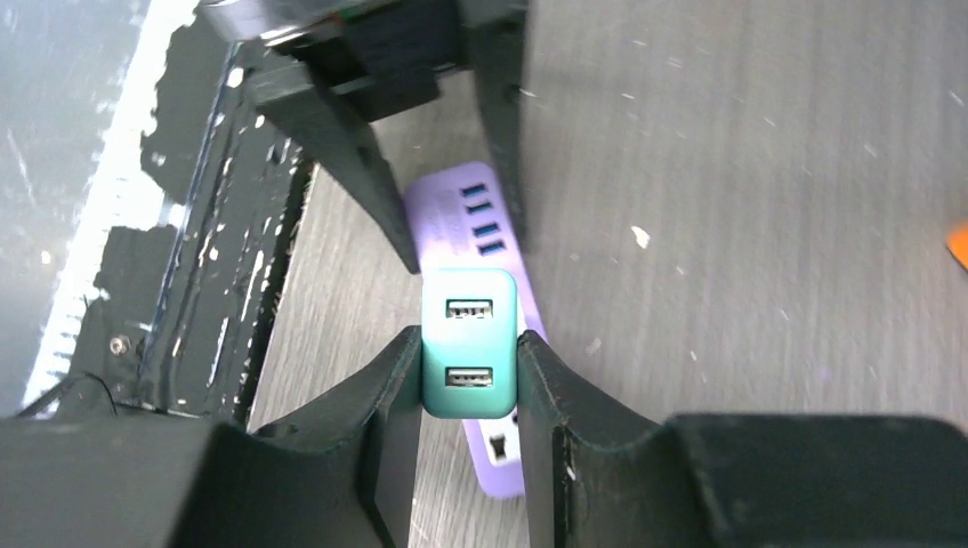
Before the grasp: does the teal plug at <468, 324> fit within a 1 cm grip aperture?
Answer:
No.
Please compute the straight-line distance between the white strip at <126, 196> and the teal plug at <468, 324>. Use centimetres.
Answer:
27.5 cm.
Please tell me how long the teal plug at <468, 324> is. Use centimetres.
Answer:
3.9 cm.
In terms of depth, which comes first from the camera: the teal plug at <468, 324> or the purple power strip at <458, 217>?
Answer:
The teal plug.
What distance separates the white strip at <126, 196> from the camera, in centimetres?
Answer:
29.7 cm.
